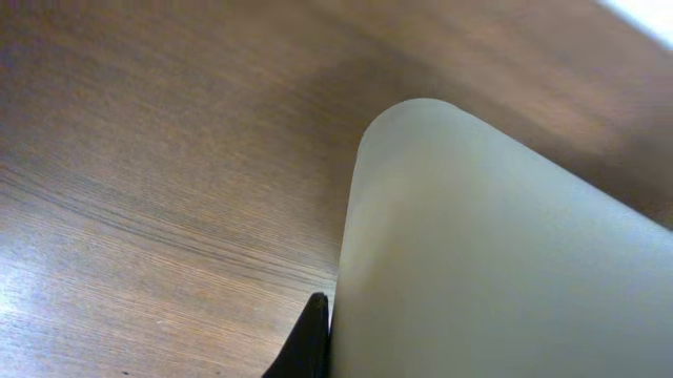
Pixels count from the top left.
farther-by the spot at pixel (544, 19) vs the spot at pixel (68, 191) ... 5 centimeters.
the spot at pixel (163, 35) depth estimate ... 30 centimeters.
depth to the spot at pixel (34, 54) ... 28 centimeters.
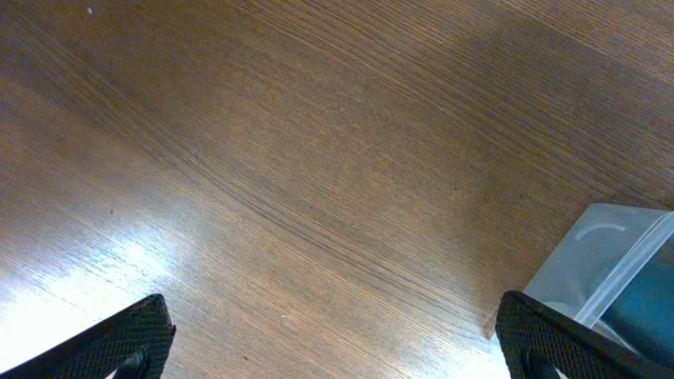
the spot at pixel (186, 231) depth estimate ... 35 centimeters.
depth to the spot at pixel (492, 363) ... 32 centimeters.
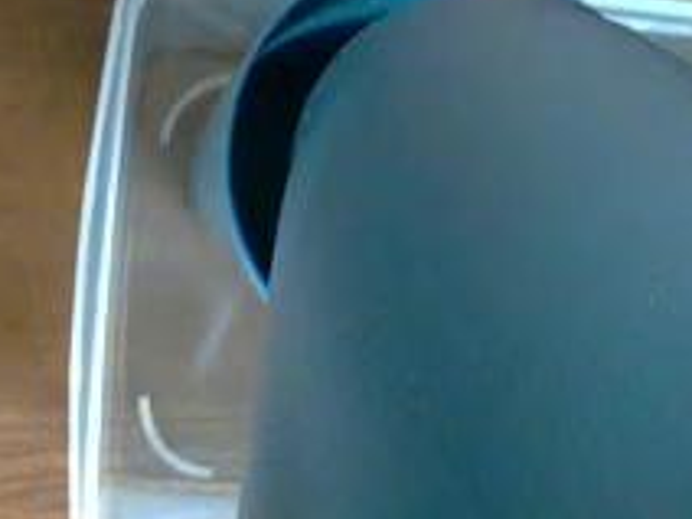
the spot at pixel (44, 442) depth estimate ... 37 centimeters.
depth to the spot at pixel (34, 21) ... 36 centimeters.
